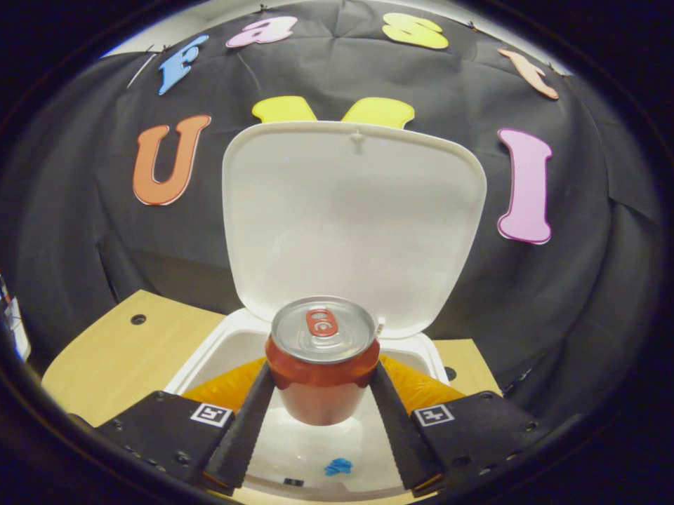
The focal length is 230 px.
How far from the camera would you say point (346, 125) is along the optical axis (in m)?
0.123

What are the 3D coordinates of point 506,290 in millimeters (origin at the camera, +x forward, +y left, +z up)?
(459, -450, -108)

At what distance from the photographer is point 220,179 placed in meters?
0.462

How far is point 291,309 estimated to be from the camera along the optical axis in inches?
4.89

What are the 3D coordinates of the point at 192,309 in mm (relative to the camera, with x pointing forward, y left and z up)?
(588, 462, -205)

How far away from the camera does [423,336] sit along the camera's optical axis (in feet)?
0.668

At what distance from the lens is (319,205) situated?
0.513 ft

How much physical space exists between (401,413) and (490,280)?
522 mm

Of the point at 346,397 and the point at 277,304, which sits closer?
the point at 346,397

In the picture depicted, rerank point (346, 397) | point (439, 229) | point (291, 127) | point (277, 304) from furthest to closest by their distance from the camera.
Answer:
1. point (277, 304)
2. point (439, 229)
3. point (291, 127)
4. point (346, 397)

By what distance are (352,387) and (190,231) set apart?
0.590 m

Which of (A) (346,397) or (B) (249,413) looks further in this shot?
(A) (346,397)

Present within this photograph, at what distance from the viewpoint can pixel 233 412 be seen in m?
0.060

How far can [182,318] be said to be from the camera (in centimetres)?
53.5

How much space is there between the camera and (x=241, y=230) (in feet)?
0.560

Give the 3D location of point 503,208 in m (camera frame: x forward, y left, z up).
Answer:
(0.382, -0.365, 0.112)

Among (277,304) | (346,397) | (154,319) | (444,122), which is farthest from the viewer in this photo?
(154,319)

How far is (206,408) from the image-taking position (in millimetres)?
56

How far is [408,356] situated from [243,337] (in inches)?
6.42

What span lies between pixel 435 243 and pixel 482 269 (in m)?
0.395

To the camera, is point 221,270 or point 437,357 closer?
point 437,357

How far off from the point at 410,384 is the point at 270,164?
6.99 inches

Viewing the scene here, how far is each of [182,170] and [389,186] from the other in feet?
1.909
